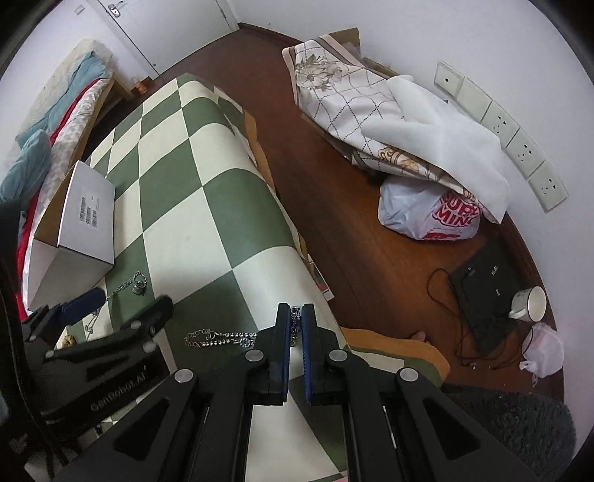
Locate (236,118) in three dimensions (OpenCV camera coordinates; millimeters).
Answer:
(-94, -213, 312)

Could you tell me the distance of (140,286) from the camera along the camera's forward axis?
0.164 metres

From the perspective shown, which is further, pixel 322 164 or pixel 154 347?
pixel 322 164

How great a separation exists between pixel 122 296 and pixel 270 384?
0.611 feet

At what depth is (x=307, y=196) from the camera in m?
0.654

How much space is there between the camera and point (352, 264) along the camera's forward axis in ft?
1.868

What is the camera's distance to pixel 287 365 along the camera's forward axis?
3.02 inches

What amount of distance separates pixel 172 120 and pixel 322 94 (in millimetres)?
386

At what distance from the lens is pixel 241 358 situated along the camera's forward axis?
76 mm

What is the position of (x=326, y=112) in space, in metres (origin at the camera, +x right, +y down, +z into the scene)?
(0.073, -0.334, 0.472)

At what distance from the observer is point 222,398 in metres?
0.055

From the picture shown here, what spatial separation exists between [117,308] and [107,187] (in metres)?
0.152

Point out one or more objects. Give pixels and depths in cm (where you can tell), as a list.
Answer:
- silver rhinestone chain (222, 337)
- white cardboard box (74, 237)
- checkered worktop (208, 207): 16.9 cm

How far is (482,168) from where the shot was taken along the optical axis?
29.2 centimetres

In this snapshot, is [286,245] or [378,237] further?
[378,237]

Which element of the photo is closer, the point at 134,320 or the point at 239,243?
the point at 134,320

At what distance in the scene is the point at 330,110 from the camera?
1.515 feet

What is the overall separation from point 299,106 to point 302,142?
16.8cm
